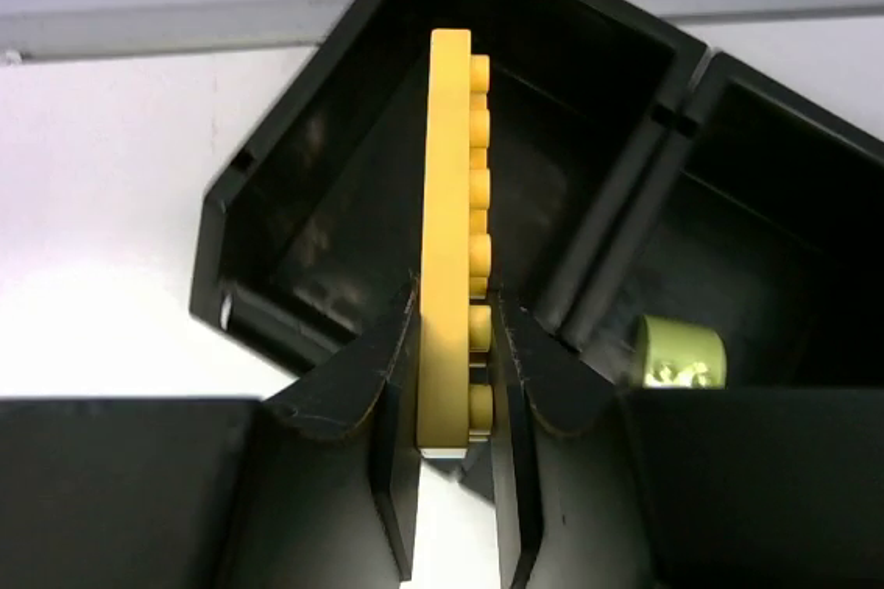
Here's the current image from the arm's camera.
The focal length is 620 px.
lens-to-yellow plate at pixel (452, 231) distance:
126 mm
